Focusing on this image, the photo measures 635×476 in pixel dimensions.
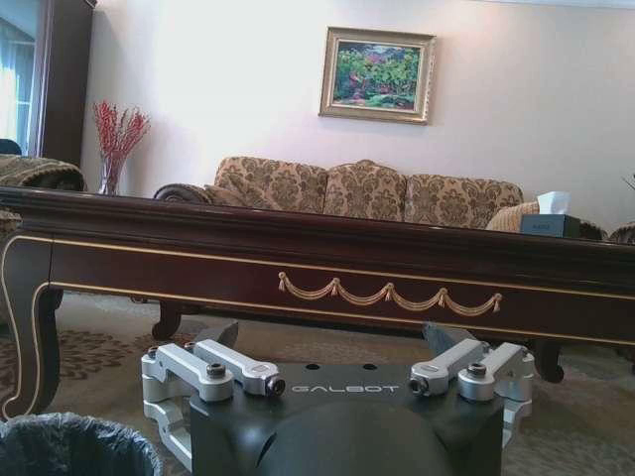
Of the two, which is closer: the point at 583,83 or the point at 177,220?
the point at 177,220

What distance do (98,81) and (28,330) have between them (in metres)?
2.702

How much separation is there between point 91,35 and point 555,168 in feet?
11.625

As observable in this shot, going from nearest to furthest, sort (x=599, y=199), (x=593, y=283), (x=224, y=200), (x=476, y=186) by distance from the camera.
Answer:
1. (x=593, y=283)
2. (x=224, y=200)
3. (x=476, y=186)
4. (x=599, y=199)

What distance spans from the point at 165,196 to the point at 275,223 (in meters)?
1.353

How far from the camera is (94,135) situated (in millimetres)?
2909

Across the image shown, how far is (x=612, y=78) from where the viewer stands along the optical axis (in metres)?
2.716

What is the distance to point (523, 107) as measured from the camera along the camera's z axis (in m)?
2.752

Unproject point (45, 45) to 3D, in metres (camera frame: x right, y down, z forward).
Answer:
(-1.742, -1.272, 2.501)

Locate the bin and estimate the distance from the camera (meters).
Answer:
(69, 452), 0.377 meters

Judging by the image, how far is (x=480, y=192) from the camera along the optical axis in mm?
2474

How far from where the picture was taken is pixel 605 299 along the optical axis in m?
0.762

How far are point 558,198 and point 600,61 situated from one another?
2374mm

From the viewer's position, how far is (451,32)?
9.122 feet

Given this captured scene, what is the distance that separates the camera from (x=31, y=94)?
8.187 ft

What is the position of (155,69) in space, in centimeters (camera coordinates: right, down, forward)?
(-118.4, -128.1, 289.0)

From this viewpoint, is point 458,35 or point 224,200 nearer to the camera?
point 224,200

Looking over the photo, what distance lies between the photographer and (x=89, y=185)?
2850 millimetres

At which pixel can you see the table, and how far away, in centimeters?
(298, 257), 79.1 centimeters
